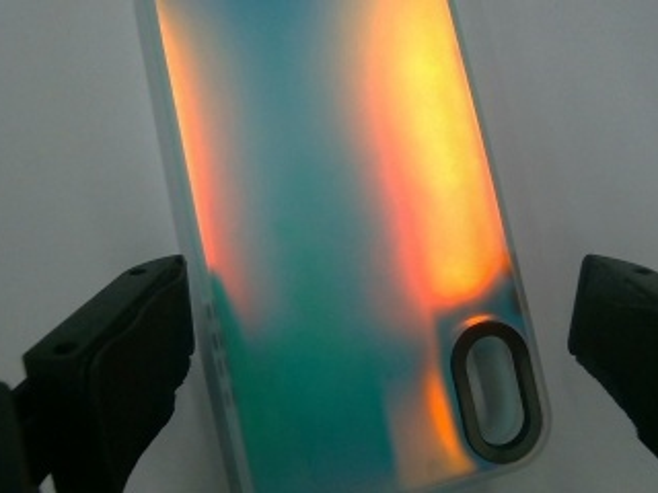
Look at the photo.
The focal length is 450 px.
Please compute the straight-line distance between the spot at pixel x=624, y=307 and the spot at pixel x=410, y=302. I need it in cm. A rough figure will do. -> 5 centimeters
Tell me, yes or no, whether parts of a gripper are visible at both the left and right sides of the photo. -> Yes, black gripper fingers are visible on both sides.
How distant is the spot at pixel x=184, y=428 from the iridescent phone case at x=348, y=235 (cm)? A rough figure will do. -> 6 centimeters
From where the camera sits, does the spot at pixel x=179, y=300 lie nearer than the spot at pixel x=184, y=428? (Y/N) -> Y
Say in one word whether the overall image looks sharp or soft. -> Soft
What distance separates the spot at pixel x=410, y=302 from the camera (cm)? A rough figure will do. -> 11 centimeters
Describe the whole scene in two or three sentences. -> A phone case with a shiny teal, orange and yellow back lies at a slight tilt on a plain grey surface. It has a dark-rimmed oval camera opening near its lower right corner. Black gripper fingers reach in from the left and right edges of the view.
